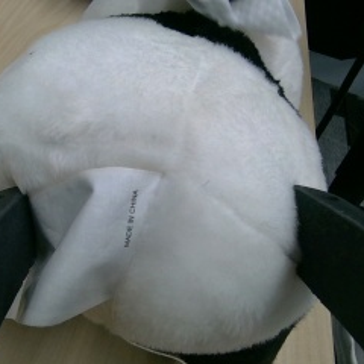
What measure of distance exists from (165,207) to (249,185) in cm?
2.2

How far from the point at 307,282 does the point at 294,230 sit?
1.4 cm

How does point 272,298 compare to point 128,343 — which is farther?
point 128,343

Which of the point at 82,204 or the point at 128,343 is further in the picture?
the point at 128,343

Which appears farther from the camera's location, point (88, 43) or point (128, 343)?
point (128, 343)

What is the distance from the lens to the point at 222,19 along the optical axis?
129 millimetres

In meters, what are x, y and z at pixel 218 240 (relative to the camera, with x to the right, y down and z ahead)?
(0.009, 0.014, 0.083)

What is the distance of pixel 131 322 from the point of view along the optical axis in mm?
86

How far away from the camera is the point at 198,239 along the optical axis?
3.24 inches

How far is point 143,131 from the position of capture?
8.1 centimetres

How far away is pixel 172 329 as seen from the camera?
0.277ft

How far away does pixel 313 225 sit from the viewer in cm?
8.8

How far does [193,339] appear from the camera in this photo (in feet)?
0.281

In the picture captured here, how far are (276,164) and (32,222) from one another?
0.068 meters

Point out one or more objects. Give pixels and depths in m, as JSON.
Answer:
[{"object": "sewn-in label", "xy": [105, 228], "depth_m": 0.078}]

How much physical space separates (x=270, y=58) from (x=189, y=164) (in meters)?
0.087

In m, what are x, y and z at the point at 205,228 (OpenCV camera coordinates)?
(0.005, 0.011, 0.082)

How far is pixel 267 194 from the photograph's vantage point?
0.088m
